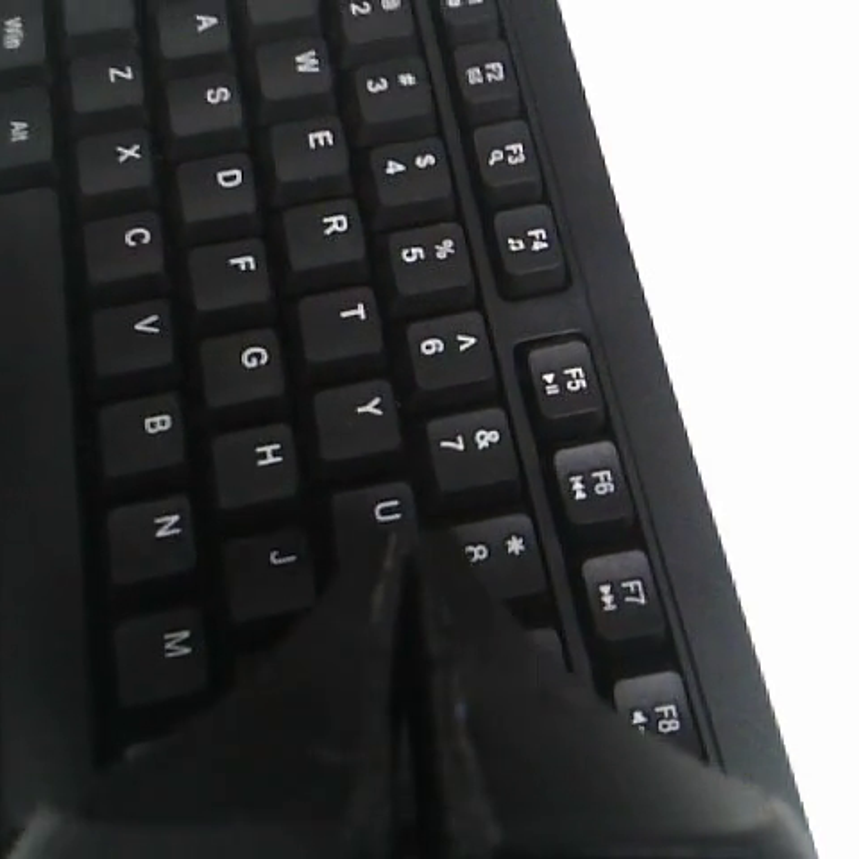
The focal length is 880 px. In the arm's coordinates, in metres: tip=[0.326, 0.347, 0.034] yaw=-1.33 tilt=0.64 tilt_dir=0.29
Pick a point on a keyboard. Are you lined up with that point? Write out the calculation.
Keyboard: at (267, 294)
Spot straight below the gripper: (406, 643)
Error right in the image ≈ -0.027 m
Error up in the image ≈ 0.062 m
Image right, in the arm's axes = (cos(yaw), sin(yaw)) = (cos(-1.33), sin(-1.33)) = (0.238, -0.971)
Image up, in the arm's axes = (-sin(yaw), cos(yaw)) = (0.971, 0.238)
Move = error right × image right + error up × image up = -0.027 × (0.238, -0.971) + 0.062 × (0.971, 0.238) = (0.054, 0.041) m
Target = tip + move = (0.326, 0.347) + (0.054, 0.041) = (0.380, 0.388) m
Length of the move = √(0.054² + 0.041²) = 0.068 m
Lined up (within 0.02 m)? 0.068 ≥ 0.02, so no
